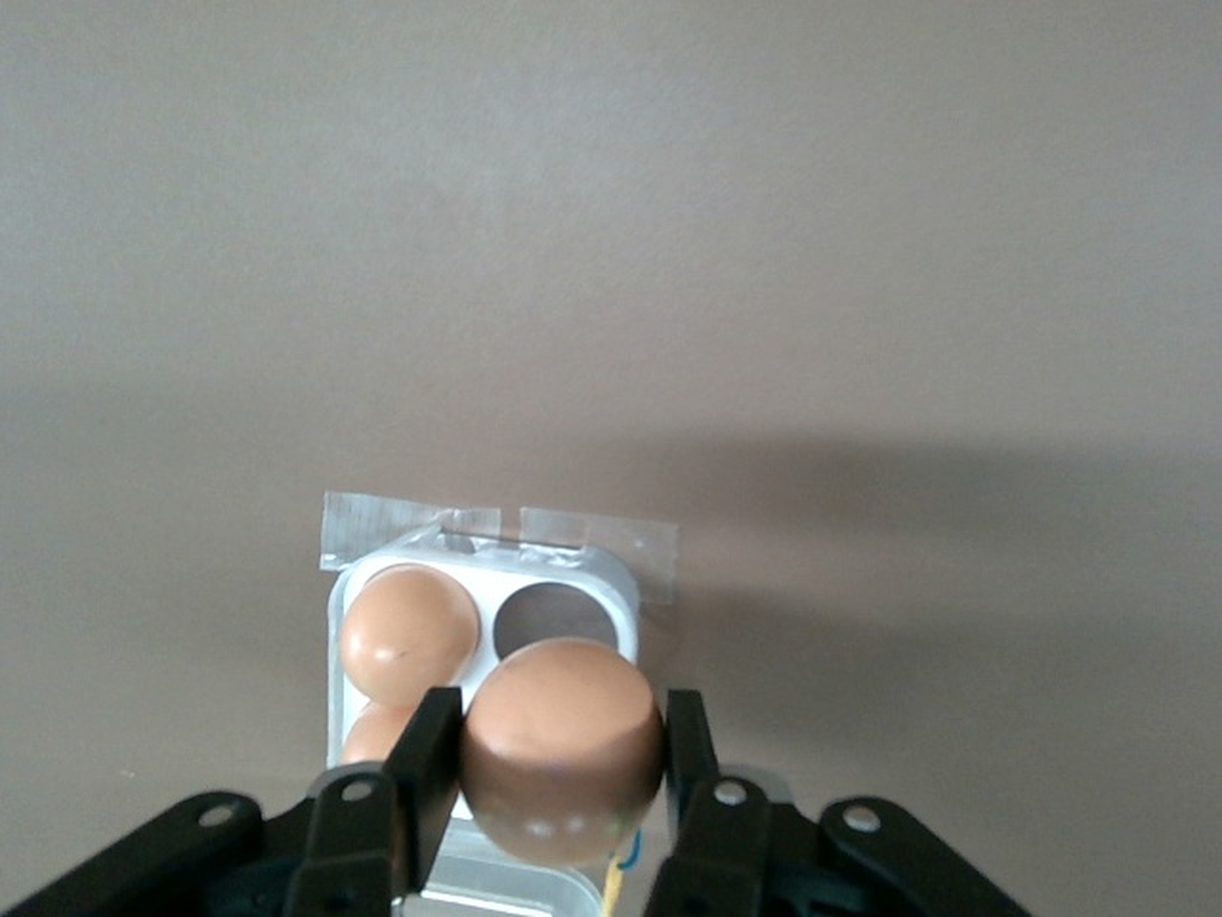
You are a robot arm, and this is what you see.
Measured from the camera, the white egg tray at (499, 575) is 24 cm away.
